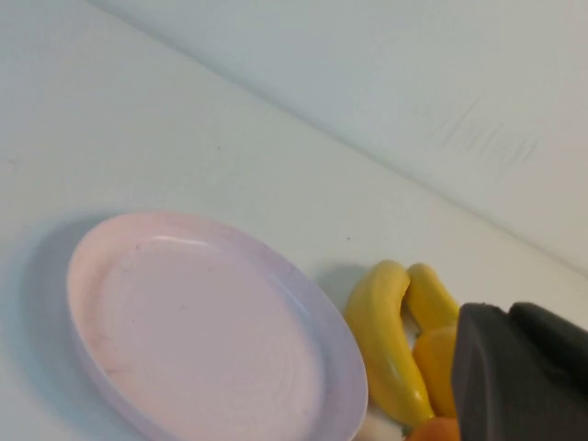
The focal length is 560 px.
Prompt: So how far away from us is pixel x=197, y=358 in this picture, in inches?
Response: It's about 12 inches away.

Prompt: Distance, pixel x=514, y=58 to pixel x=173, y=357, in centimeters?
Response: roughly 62 centimeters

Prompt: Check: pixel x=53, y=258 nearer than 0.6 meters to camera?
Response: Yes.

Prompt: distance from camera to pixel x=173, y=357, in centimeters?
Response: 30 centimeters.

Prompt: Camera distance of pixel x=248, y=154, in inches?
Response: The depth is 23 inches.

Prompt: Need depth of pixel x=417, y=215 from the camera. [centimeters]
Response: Close to 73 centimeters.

